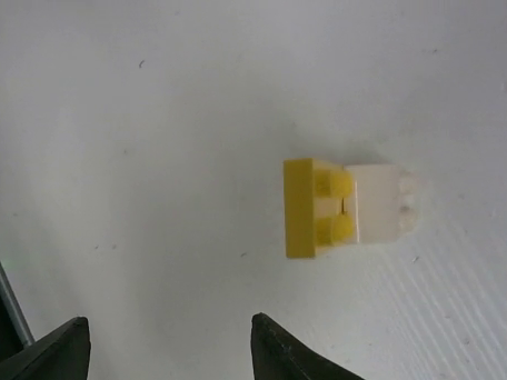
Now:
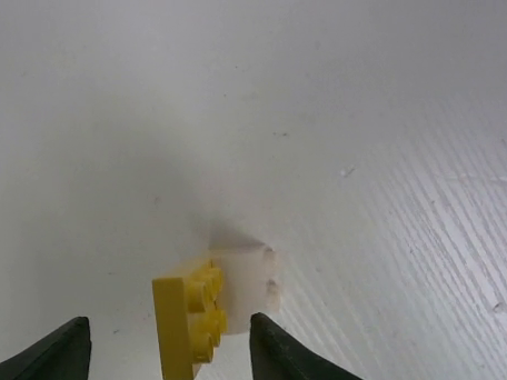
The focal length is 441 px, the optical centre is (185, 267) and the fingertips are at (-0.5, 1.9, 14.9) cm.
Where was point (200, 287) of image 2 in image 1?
[329, 171]
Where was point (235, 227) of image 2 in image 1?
[371, 150]
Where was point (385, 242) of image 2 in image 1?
out of view
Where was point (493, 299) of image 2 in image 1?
out of view
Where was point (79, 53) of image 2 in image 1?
out of view
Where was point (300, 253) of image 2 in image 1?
[441, 179]
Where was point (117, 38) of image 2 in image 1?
out of view
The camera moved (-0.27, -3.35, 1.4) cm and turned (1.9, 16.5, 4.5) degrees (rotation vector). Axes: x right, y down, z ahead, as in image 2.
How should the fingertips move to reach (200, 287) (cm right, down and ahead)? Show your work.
Same point in image 1: (329, 171)
Lens distortion: small
Corrected for the turn = (329, 171) rotated by (-1.9, -16.5, -4.5) degrees = (190, 185)
Shift in y = 185 - 287 = -102 px
Pixels from centre = 185 - 267 = -82 px
Depth = (focal length × move down - pixels from centre × move ahead) / shift = (441 × (-3.35) - (-82) × 1.4) / (-102) = (-1477.35 - (-114.8)) / (-102) = -1362.55 / (-102) = 13.4 cm
Right of the camera = (x - centre x) × depth / focal length = (200 - 185) × 13.4 / 441 = 0.5 cm
Down from the camera = (y - centre y) × depth / focal length = (287 - 267) × 13.4 / 441 = 0.6 cm
Offset = (right, down, depth) - fingertips = (0.5, 0.6, 13.4) - (-0.5, 1.9, 14.9) = (1.0, -1.3, -1.5) cm
Would the fingertips close on that exact spot? no
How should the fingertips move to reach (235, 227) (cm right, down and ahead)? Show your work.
Same point in image 1: (371, 150)
Lens distortion: small
Corrected for the turn = (371, 150) rotated by (-1.9, -16.5, -4.5) degrees = (225, 165)
Shift in y = 165 - 227 = -62 px
Pixels from centre = 165 - 267 = -102 px
Depth = (focal length × move down - pixels from centre × move ahead) / shift = (441 × (-3.35) - (-102) × 1.4) / (-62) = (-1477.35 - (-142.8)) / (-62) = -1334.55 / (-62) = 21.5 cm
Right of the camera = (x - centre x) × depth / focal length = (235 - 185) × 21.5 / 441 = 2.4 cm
Down from the camera = (y - centre y) × depth / focal length = (227 - 267) × 21.5 / 441 = -2.0 cm
Offset = (right, down, depth) - fingertips = (2.4, -2.0, 21.5) - (-0.5, 1.9, 14.9) = (2.9, -3.9, 6.6) cm
Would the fingertips close on that exact spot? no
